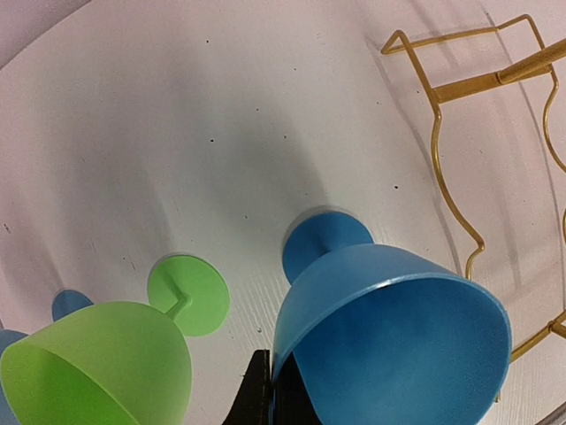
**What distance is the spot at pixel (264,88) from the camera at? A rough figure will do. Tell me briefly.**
The spot at pixel (264,88) is at a depth of 23 centimeters.

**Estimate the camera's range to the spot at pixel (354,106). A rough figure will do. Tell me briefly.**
The distance between the lens and the spot at pixel (354,106) is 23 centimeters.

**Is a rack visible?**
Yes.

